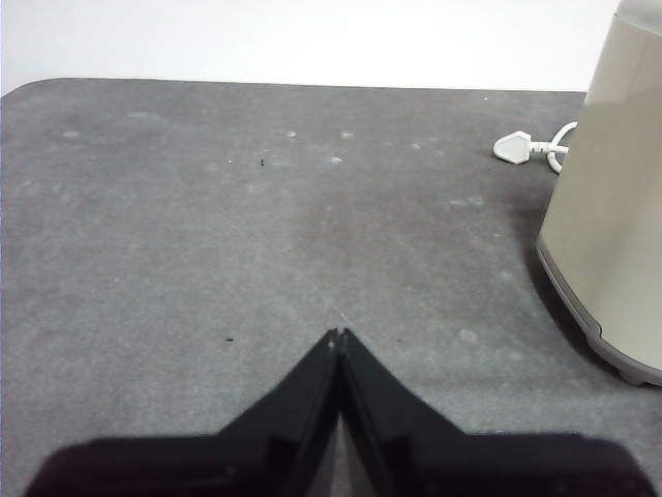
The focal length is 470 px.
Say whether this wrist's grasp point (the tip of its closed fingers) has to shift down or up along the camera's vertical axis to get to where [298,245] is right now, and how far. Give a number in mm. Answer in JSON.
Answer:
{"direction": "up", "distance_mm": 32}

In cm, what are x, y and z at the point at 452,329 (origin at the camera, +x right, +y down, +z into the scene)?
(7.1, 5.1, 29.6)

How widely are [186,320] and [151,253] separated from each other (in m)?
0.080

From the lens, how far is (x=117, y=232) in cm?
36.2

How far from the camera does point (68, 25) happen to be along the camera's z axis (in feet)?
2.114

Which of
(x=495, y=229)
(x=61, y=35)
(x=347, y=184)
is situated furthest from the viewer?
(x=61, y=35)

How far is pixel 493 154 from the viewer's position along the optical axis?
523 mm

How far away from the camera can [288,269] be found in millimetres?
336

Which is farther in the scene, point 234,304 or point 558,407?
point 234,304

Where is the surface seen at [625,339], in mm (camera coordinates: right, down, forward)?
(150, 47, 248)

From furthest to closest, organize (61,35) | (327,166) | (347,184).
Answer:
(61,35)
(327,166)
(347,184)

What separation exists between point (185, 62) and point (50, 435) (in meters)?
0.585

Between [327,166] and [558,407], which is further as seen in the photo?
[327,166]

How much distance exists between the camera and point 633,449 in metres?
0.232

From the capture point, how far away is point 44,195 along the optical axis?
40.3 cm

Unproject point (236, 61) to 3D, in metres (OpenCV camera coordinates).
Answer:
(-0.148, -0.271, 0.682)

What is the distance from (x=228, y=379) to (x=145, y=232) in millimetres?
164

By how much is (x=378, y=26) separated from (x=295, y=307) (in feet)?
1.675

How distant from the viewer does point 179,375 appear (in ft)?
0.839

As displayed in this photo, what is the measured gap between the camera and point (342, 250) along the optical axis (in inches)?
14.19

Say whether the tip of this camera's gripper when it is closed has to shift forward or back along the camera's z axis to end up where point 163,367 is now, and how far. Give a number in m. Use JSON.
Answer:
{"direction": "forward", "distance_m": 0.137}

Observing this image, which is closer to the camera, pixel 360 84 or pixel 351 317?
pixel 351 317

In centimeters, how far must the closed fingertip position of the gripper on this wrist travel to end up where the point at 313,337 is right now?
16.3

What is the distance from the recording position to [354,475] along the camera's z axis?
0.102 metres

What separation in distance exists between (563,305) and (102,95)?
0.599 meters

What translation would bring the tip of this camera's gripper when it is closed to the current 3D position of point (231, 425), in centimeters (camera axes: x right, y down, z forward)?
(-2.0, 0.1, -4.1)

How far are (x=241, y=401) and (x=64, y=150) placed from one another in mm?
371
